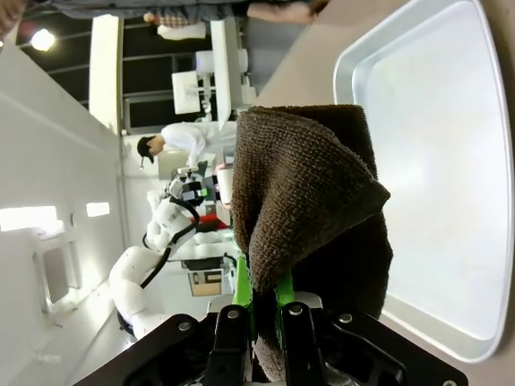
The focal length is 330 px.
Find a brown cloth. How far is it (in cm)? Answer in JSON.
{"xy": [308, 197], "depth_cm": 12.3}
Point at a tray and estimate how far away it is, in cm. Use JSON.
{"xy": [422, 72], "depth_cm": 31.1}
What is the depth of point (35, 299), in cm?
222.9
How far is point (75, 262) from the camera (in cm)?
328.9
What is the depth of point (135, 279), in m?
1.038
